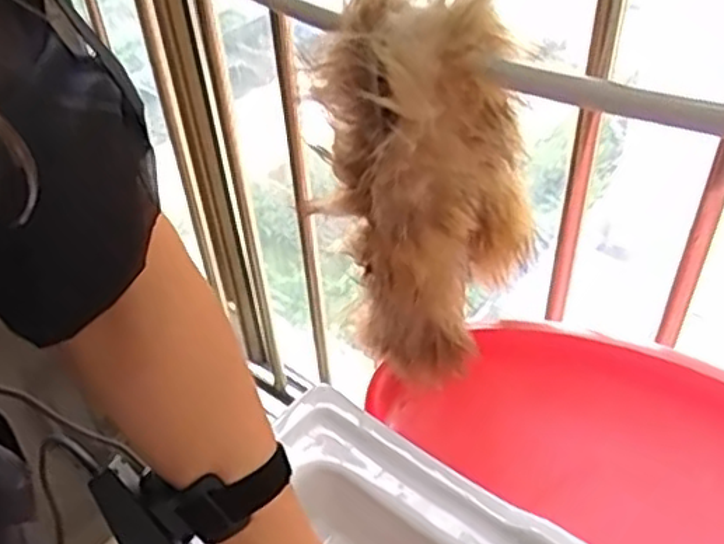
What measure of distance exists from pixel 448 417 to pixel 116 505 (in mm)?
326

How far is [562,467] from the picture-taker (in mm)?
614

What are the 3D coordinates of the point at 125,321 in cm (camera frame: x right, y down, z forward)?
(-10.4, 2.2, 34.7)

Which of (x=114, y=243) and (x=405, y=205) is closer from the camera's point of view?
(x=114, y=243)

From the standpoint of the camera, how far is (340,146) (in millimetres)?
596

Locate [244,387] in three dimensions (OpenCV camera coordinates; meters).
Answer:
(-0.059, 0.058, 0.391)

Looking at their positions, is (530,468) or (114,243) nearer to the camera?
(114,243)

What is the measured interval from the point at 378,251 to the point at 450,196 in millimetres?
71

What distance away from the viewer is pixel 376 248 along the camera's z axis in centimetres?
57.0

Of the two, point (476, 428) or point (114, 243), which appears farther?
point (476, 428)

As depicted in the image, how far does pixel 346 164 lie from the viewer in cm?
59.7

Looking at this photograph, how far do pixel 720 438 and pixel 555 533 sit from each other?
0.164 m

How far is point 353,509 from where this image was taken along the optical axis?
527 mm

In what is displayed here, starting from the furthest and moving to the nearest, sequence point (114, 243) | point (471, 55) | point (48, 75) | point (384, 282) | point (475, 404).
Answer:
point (475, 404), point (384, 282), point (471, 55), point (114, 243), point (48, 75)

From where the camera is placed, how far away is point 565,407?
60.6 centimetres

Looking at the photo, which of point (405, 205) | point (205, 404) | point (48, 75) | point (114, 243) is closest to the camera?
point (48, 75)

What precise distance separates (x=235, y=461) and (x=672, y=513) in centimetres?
36.0

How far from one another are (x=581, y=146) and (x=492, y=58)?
0.187m

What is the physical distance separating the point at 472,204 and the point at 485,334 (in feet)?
0.448

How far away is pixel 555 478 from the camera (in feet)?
2.024

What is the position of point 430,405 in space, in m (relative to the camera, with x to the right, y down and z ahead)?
(0.060, 0.117, 0.677)

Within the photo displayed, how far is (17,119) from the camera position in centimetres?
29.1

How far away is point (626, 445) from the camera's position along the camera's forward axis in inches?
22.93
